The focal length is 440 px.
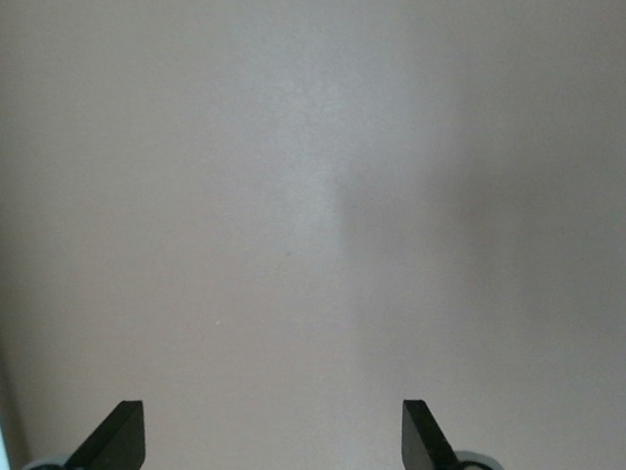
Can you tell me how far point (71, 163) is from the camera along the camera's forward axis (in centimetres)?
40.6

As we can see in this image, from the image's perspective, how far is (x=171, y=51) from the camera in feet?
1.22

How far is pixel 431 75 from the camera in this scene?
34.1 centimetres

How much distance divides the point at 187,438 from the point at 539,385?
1.097 feet

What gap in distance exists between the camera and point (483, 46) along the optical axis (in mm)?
332

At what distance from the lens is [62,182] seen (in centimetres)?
41.1

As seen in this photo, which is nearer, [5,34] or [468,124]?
[468,124]

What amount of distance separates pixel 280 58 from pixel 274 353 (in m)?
0.26

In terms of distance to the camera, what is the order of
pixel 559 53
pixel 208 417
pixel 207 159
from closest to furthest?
pixel 559 53, pixel 207 159, pixel 208 417

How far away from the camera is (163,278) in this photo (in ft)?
1.34

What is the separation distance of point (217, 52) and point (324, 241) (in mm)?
183

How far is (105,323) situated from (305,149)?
26.4 centimetres

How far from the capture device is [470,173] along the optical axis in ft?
1.14

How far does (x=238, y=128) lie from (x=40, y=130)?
0.20m

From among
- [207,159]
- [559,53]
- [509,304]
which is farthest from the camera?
[207,159]

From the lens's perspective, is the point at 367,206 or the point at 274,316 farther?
the point at 274,316

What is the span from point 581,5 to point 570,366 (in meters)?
0.28

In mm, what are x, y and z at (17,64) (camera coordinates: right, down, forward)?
(-275, -158, 400)

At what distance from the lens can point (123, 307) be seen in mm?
423

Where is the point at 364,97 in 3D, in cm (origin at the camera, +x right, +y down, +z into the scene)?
(4.1, -11.0, 35.3)

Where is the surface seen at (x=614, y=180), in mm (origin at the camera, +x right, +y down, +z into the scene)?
(225, -41, 332)

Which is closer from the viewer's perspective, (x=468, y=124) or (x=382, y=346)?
(x=468, y=124)

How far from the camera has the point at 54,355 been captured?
0.45 m
